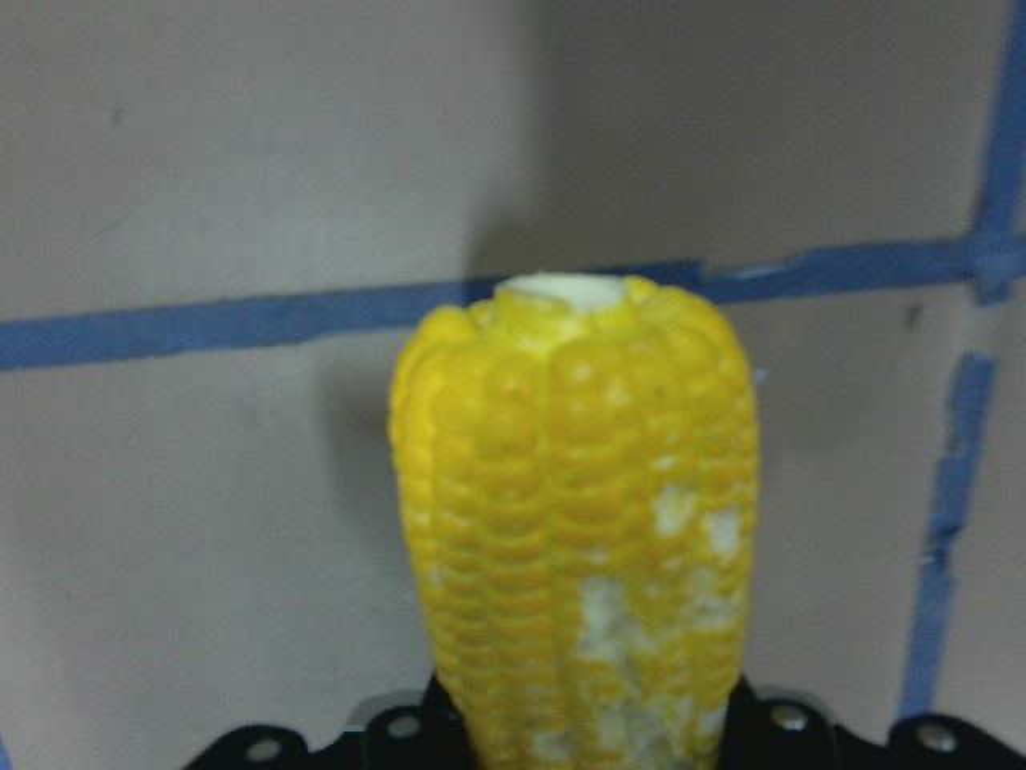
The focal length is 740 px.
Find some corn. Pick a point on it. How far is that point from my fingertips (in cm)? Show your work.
Where the fingertips would meet: at (574, 654), depth ≈ 16.0 cm
Corn: at (574, 432), depth ≈ 8.9 cm
Forward = object depth - fingertip depth = 8.9 - 16.0 = -7.1 cm
Right of the fingertips ≈ -0.6 cm
Down from the fingertips ≈ -5.2 cm
Total distance = √(forward² + right² + down²) = √((-7.1)² + (-0.6)² + (-5.2)²) = 8.8 cm
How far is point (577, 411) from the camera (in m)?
0.089
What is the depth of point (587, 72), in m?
0.155
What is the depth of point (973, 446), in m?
0.188
